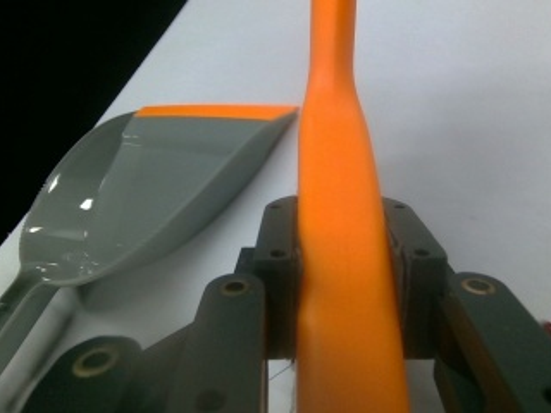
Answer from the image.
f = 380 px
### Between the spot at pixel <119, 240> and the spot at pixel <510, 265>, how far is it (centimetres)? Roughly is fine.
22

### How far back from the lens is the spot at pixel <131, 370> (centimetres)? Roughly is fine.
6

### Quick sanity check: the spot at pixel <426, 166> more than 6.4 cm out from the camera? Yes or no?
Yes.

### Okay, the spot at pixel <119, 240> versus the spot at pixel <393, 314>: which one's closer to the camera?
spot at pixel <393, 314>

### the camera and the spot at pixel <183, 394> more than 2 cm apart? Yes or no?
Yes.

### please estimate depth for the spot at pixel <510, 265>
(in centimetres) Roughly is fine.
12

### What depth does the camera see the spot at pixel <130, 274> at (centimetres)? Roughly is fine.
23

